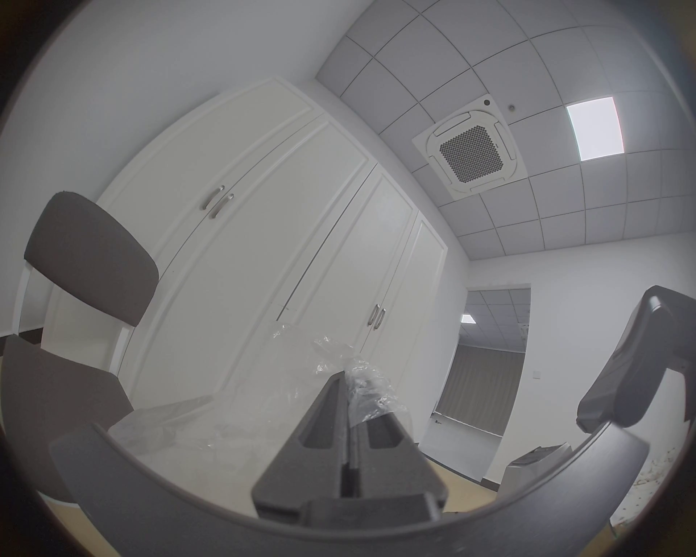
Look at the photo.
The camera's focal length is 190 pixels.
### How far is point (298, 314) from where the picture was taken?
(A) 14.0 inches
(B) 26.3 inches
B

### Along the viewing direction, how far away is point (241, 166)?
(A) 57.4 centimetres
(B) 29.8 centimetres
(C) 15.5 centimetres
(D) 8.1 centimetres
A

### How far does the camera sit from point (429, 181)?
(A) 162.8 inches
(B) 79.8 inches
B

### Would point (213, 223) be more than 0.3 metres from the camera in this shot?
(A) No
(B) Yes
B

